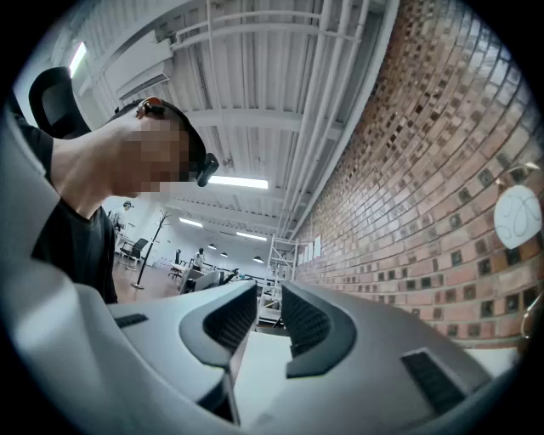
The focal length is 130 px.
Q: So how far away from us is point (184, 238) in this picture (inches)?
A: 195.2 inches
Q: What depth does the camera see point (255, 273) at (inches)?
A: 177.2 inches
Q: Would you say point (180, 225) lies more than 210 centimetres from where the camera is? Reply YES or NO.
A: YES
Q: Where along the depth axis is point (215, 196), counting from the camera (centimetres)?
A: 399.1 centimetres
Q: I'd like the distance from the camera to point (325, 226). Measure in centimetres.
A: 159.6 centimetres
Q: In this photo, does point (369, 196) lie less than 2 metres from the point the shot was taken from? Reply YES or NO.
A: YES
